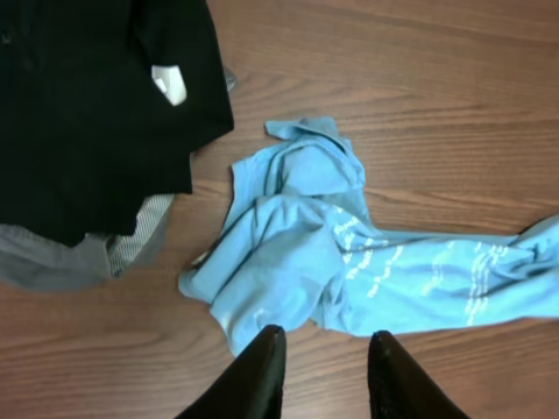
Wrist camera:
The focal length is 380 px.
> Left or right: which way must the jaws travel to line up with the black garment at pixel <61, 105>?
left
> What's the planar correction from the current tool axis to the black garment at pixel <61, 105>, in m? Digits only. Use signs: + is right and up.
[-0.185, 0.024]
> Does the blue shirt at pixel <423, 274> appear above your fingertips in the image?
yes
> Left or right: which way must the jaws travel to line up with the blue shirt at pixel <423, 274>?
right
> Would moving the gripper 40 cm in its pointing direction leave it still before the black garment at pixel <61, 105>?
no
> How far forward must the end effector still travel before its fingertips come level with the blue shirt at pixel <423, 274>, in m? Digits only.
0.300
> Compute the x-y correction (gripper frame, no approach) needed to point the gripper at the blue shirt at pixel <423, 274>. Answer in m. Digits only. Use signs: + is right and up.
[0.111, -0.193]
